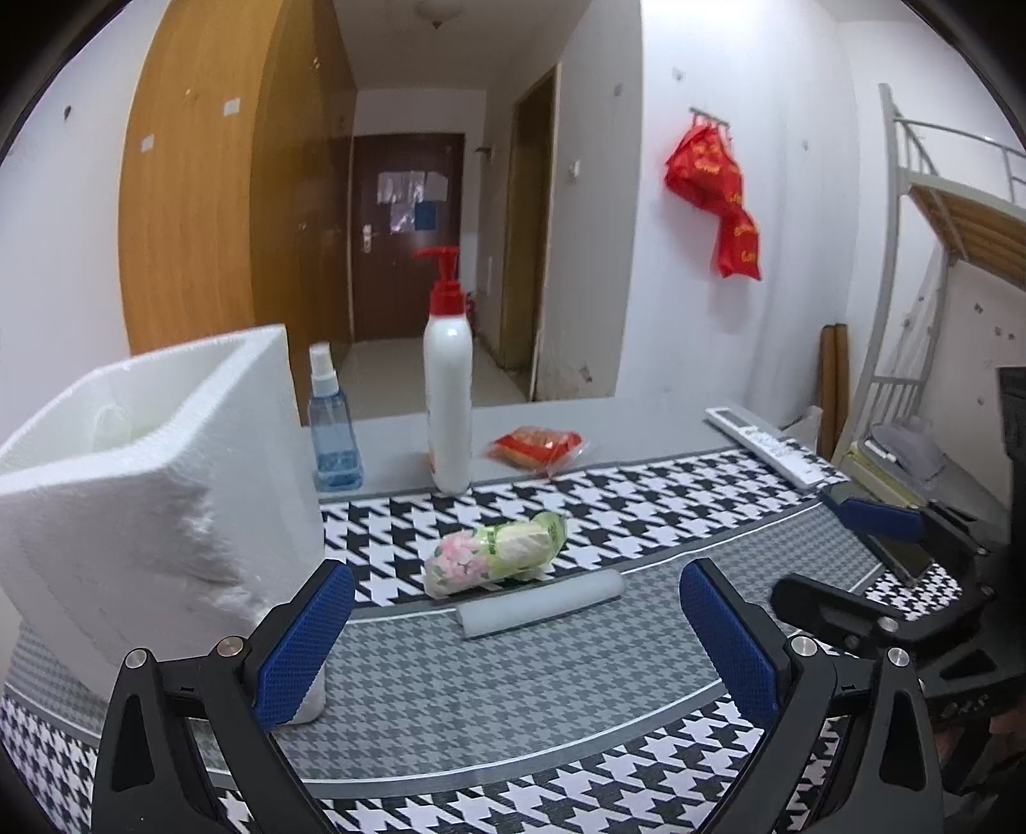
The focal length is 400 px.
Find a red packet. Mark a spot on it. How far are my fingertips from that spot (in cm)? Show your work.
Where the fingertips would meet: pixel (515, 549), depth ≈ 13.1 cm
Red packet: pixel (538, 446), depth ≈ 36.9 cm
Forward = object depth - fingertip depth = 36.9 - 13.1 = 23.8 cm
Right of the fingertips ≈ 2.1 cm
Down from the fingertips ≈ -3.4 cm
Distance = √(forward² + right² + down²) = √(23.8² + 2.1² + (-3.4)²) = 24.1 cm
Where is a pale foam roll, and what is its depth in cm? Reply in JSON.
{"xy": [542, 604], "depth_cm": 22.7}
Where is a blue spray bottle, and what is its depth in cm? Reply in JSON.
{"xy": [334, 437], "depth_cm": 31.0}
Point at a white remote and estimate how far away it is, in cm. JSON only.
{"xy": [762, 442], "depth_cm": 41.0}
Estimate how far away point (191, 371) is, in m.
0.182
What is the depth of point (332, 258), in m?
2.406
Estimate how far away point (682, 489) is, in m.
0.355
